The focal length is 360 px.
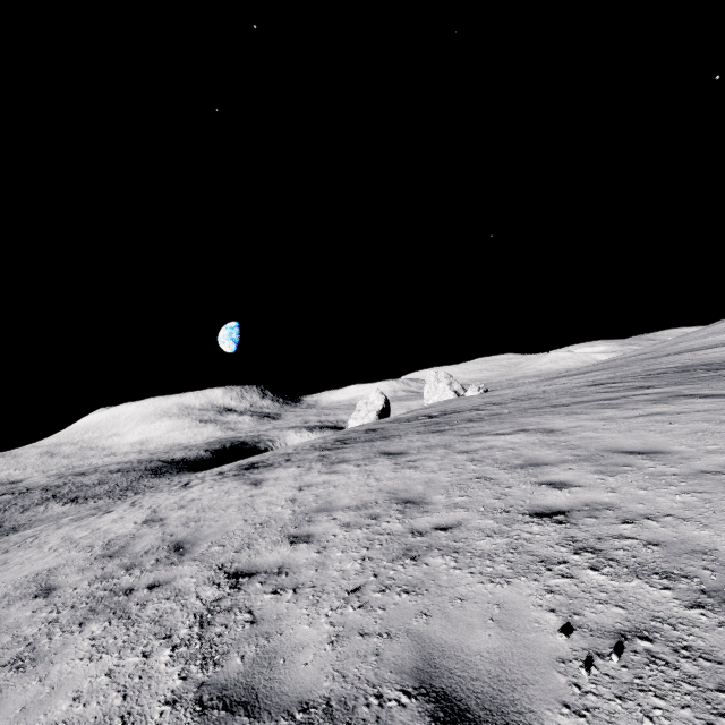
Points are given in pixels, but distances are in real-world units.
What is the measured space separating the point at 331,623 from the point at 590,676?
6.96 feet

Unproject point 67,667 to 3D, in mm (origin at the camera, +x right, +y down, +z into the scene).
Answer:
(-2924, 3025, 3592)

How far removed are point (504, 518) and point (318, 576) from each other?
8.36 feet

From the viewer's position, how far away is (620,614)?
2.84 m

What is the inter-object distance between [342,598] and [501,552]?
1.83m

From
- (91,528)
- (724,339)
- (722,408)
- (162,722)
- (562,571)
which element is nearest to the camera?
(162,722)

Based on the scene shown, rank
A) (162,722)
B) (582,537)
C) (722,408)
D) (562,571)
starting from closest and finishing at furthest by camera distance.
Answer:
(162,722) → (562,571) → (582,537) → (722,408)

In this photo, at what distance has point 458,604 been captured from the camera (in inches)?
132

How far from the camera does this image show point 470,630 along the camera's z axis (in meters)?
2.99

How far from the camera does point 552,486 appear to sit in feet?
18.4

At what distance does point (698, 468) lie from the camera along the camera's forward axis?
5.18 m

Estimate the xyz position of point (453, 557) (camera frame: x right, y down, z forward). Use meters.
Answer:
(1.05, 2.26, 4.19)

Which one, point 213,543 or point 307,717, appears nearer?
point 307,717

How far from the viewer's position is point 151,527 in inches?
332

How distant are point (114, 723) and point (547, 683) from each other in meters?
3.18

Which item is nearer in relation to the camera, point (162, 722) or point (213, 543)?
point (162, 722)

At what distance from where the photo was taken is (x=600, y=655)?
2.51m

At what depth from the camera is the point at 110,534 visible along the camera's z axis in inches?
341

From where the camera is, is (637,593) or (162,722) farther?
(637,593)

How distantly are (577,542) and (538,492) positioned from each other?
1.57 metres

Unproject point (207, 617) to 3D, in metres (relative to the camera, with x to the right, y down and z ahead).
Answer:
(-1.69, 2.78, 3.95)

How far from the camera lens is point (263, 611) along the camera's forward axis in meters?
3.87

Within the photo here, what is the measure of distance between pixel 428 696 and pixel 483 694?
36 cm
